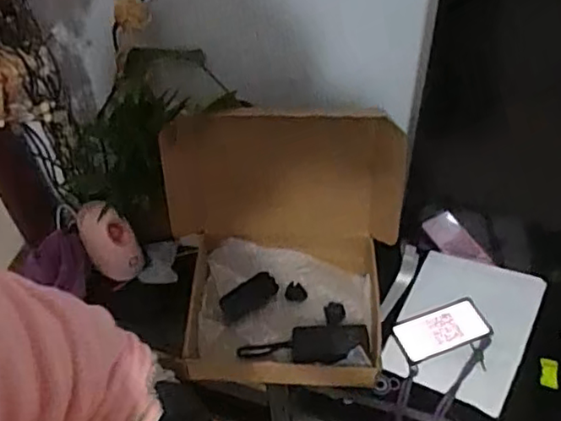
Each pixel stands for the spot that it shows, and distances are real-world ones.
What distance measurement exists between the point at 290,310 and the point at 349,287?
119 mm

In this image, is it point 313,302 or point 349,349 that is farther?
point 313,302

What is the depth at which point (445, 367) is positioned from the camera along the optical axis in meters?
1.050

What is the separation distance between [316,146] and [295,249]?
0.247m

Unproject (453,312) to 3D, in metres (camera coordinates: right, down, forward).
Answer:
(0.305, 0.180, 1.104)

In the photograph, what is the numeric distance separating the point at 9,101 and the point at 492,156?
88.6 cm

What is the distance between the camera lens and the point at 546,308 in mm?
1121

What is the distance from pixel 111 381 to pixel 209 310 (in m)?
0.797

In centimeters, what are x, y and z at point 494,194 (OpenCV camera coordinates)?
(43.0, -3.1, 125.7)

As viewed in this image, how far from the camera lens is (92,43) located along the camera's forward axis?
1201 mm

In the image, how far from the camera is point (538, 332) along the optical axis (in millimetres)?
1088

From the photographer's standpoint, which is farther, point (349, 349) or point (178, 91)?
point (178, 91)

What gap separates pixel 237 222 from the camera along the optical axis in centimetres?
116.9

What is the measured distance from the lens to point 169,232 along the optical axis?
3.911 feet

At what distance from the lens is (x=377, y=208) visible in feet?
3.644

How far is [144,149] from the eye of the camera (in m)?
1.059

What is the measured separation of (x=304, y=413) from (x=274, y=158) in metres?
0.510

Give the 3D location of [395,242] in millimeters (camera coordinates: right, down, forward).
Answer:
(209, 57, 1128)

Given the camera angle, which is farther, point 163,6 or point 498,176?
point 498,176

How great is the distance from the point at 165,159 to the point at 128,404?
74.7 centimetres

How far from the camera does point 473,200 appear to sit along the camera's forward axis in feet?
4.171
